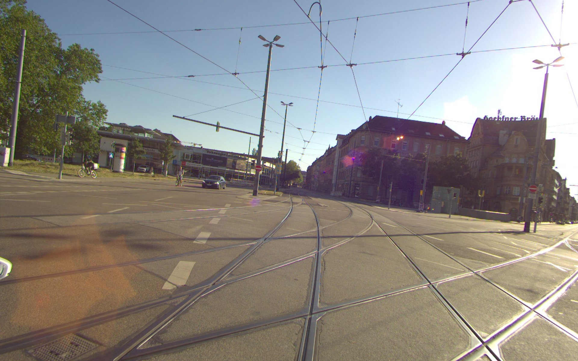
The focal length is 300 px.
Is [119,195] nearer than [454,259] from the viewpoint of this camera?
No

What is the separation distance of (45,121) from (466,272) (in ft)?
149

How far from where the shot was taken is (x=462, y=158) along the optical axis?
188 feet

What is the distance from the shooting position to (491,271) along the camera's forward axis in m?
7.33

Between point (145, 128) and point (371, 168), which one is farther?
point (145, 128)

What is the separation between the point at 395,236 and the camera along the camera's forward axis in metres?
11.6

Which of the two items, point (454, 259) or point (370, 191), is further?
point (370, 191)

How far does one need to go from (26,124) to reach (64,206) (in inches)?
1447

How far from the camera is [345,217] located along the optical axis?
17077 mm

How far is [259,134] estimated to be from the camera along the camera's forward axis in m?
27.0

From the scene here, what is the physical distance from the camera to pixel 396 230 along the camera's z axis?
13.7 meters

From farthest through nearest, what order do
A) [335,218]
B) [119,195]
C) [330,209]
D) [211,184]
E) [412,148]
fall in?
1. [412,148]
2. [211,184]
3. [330,209]
4. [335,218]
5. [119,195]

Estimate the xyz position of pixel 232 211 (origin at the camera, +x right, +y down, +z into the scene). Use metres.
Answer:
(-2.52, 0.98, 12.99)

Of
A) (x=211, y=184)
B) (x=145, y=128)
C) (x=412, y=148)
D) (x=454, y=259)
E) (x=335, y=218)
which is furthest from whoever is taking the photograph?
(x=145, y=128)

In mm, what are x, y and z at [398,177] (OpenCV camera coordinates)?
(21244, -2184, 58470)

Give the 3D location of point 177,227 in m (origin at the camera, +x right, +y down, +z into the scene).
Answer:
(-2.95, 0.97, 7.76)

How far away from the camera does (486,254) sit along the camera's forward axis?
9.89 m

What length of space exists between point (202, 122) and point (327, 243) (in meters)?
21.9

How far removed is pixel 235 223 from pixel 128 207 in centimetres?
384

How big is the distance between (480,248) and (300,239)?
7.36 metres

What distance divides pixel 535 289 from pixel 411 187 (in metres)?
57.2

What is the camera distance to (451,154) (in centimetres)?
5931

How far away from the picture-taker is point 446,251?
9.56 m
